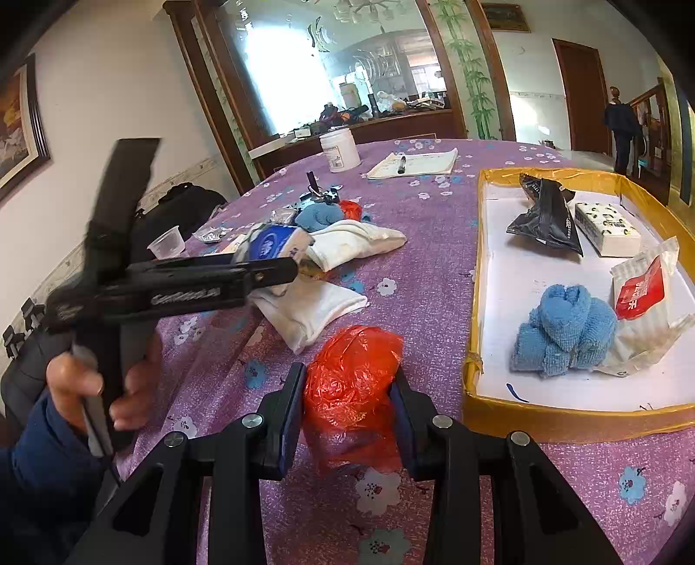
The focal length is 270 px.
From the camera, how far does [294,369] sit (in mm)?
108

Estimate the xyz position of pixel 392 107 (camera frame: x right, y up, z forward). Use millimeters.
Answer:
(254, 999, 1100)

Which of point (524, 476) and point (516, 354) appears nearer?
point (524, 476)

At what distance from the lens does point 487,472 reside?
60mm

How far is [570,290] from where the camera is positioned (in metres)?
0.10

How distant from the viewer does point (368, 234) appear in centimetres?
23.9

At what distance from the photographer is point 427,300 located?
0.637ft

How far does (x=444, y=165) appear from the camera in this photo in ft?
1.47

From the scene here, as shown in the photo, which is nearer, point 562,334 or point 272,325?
point 562,334

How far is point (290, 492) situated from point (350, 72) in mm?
1676

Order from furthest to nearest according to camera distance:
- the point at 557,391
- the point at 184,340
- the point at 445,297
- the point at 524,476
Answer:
1. the point at 184,340
2. the point at 445,297
3. the point at 557,391
4. the point at 524,476

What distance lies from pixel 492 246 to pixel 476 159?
381 mm

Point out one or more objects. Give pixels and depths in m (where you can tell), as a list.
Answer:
- yellow tray (565,419)
- blue towel (565,334): 0.087 m
- crumpled red plastic bag (352,382): 0.101 m
- white tissue pack (608,228)
- red-and-white packet (643,291)
- black pouch (547,217): 0.177 m

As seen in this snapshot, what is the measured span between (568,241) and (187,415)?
339 millimetres

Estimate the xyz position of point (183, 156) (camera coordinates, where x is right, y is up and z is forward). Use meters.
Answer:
(-1.133, 1.024, 1.450)

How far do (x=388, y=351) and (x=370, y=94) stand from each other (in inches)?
59.23

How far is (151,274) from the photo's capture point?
11.1 cm

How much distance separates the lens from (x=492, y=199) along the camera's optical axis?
296 millimetres
